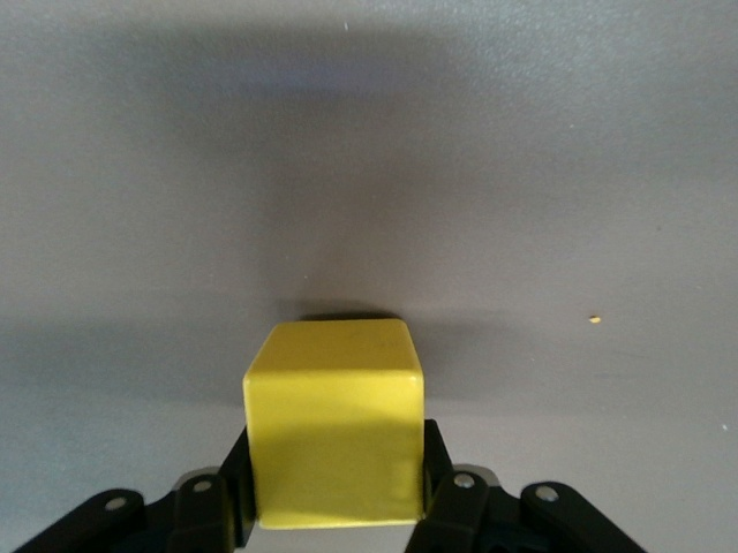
Do you know how wide the yellow block is? Roughly is fine.

Measured across, the yellow block comes to 0.05 m.

Depth of the yellow block from the viewer? Roughly is fine.

The scene depth at the yellow block is 0.12 m.

